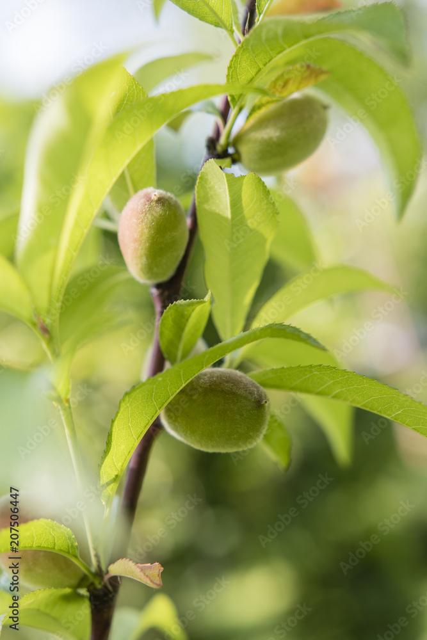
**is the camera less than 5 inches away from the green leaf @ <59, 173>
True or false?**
False.

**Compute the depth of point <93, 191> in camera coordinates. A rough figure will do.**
8 inches.

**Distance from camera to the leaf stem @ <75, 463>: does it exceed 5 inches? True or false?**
True.

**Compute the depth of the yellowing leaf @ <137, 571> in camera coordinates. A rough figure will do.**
7 inches.

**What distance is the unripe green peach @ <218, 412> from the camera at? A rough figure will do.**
8 inches.

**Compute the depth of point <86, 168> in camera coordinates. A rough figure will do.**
7 inches.

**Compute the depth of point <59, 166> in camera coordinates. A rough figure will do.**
7 inches.

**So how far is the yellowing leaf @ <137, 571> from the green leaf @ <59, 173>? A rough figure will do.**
4 inches.

